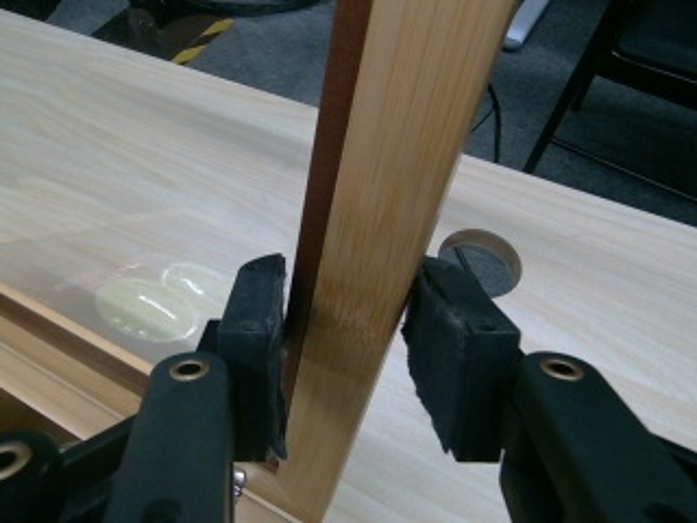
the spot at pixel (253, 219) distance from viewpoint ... 30.8 cm.
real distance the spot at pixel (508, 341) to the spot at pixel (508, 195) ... 27.4 cm.
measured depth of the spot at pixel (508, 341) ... 7.4 cm.
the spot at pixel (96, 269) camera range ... 28.1 cm.
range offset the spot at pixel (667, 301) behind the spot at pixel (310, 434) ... 18.3 cm.
